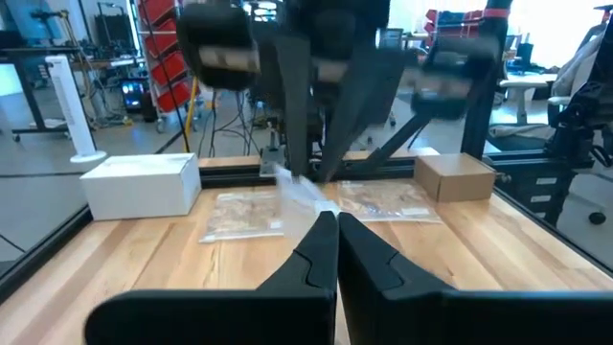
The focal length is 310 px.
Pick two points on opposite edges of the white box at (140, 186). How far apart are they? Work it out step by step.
Actual size ≈ 11.3 cm
Endpoints: (139, 155), (142, 217)
Size in the image = sqrt((142 - 139)^2 + (217 - 155)^2) = 62 px
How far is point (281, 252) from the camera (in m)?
0.43
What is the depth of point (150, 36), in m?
3.12
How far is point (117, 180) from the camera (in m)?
0.49
